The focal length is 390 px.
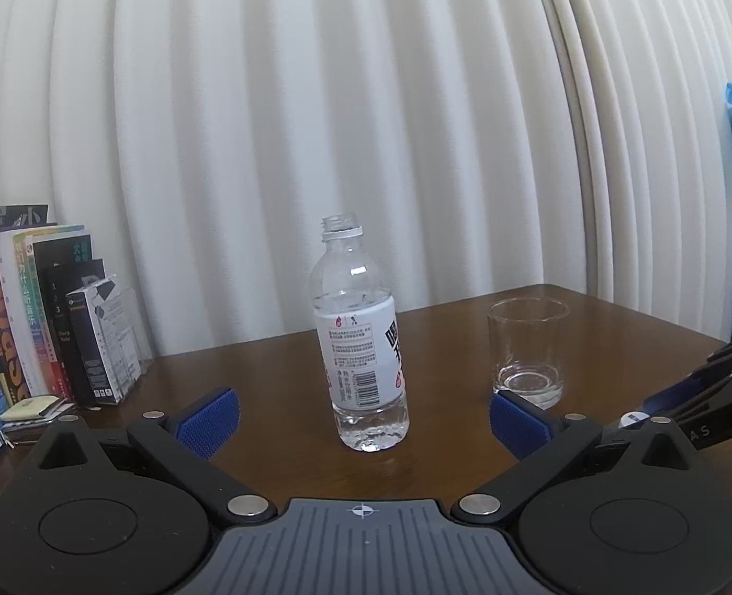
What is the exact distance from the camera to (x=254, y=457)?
29.8 centimetres

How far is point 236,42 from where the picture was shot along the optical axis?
0.539 metres

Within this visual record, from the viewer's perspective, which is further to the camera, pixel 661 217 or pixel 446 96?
pixel 661 217

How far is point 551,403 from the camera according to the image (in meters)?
0.302

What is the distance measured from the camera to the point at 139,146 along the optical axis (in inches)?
20.68

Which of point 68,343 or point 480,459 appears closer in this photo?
point 480,459

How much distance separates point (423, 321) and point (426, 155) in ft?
0.968

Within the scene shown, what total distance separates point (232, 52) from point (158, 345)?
51.3 cm

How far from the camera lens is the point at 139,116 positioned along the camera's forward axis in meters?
0.516

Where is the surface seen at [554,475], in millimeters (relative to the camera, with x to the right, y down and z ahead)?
(38, 35, 66)

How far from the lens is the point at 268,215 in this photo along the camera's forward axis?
62.8 cm

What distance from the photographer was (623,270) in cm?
68.7

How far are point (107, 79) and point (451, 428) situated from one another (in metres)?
0.738

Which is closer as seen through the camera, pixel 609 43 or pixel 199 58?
pixel 199 58

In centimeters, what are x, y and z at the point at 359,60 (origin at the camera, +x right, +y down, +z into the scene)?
(-1.1, -40.9, 58.8)

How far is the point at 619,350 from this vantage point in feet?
1.222

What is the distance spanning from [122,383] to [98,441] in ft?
1.436
